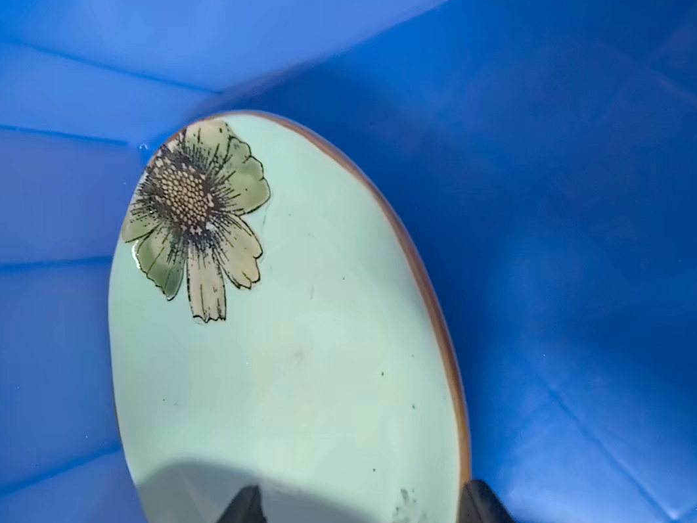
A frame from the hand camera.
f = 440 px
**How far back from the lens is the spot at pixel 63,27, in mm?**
Along the camera's viewing axis, the spot at pixel 63,27 is 137mm out.

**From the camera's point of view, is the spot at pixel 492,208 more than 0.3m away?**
no

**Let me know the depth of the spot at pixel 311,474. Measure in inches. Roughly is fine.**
From the viewpoint of this photo, the spot at pixel 311,474 is 7in away.

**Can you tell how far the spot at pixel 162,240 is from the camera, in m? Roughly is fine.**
Looking through the camera, the spot at pixel 162,240 is about 0.21m away.

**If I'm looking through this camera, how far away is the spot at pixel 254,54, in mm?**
The spot at pixel 254,54 appears at a camera distance of 161mm.

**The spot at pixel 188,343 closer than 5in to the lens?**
no

